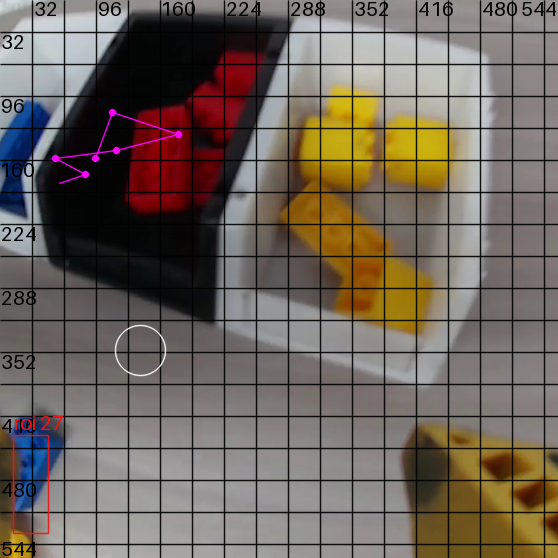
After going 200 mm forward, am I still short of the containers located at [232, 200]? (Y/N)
N
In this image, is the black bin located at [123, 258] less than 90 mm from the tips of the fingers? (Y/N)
N
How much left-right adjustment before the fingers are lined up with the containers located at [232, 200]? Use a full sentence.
Centering the tool tip on the containers located at [232, 200] calls for a sideways translation of 6 mm to the right.
